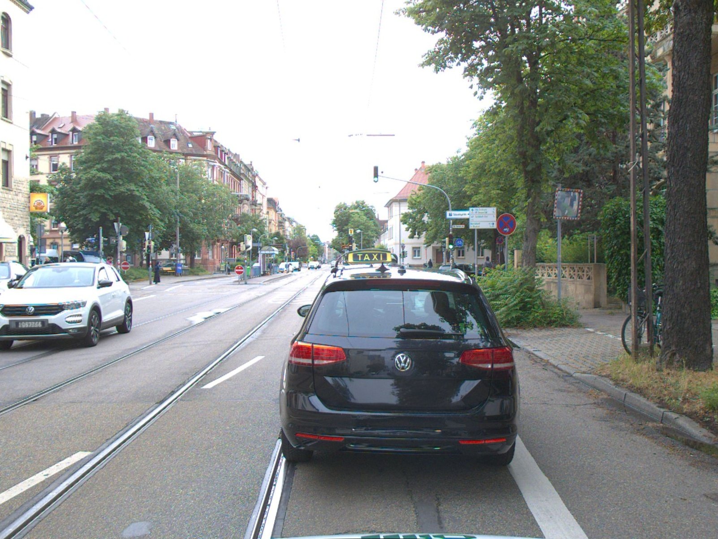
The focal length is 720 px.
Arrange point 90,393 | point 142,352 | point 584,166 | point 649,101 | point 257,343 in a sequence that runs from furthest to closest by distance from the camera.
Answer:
point 584,166
point 257,343
point 142,352
point 649,101
point 90,393

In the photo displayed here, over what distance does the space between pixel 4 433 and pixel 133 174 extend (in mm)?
56030

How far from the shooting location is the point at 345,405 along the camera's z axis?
4.73 meters

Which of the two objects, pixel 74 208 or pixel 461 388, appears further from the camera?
pixel 74 208

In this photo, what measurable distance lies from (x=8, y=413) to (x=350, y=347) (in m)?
4.68

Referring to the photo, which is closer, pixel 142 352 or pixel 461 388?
pixel 461 388

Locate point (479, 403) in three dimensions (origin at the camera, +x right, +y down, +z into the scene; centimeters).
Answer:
(78, 82, 466)

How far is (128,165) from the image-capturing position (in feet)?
195

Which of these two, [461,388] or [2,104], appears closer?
[461,388]

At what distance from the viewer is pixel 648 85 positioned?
1028 centimetres

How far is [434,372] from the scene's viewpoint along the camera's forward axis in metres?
4.68

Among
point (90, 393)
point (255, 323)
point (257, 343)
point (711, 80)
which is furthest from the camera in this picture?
point (255, 323)

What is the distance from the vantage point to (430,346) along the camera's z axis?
4703 mm

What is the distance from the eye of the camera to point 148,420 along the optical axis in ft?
23.2

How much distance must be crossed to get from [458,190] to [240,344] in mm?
44396

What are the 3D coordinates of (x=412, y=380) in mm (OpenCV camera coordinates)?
(340, 669, 4574)

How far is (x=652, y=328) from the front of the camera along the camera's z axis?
11.2 metres

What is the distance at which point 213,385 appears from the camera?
9068 mm

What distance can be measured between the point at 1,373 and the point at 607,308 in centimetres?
1823

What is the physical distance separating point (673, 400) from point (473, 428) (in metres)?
4.30

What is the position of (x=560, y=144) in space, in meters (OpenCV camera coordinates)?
(6.02, -3.57, 21.50)

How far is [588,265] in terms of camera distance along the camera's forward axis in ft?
79.6

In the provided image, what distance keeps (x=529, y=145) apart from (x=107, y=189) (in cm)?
4720
